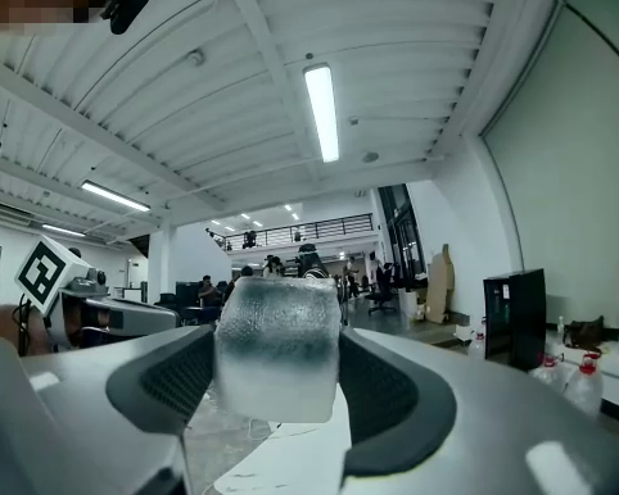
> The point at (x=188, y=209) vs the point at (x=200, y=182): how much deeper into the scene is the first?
Around 0.90 meters
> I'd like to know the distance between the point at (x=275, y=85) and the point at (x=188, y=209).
Around 3.40 meters
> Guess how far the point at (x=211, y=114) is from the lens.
Around 1.53 meters
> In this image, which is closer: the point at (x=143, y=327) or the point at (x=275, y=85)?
The point at (x=143, y=327)
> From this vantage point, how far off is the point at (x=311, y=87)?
Around 1.16 meters
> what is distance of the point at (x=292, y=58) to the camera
Around 1.15 meters
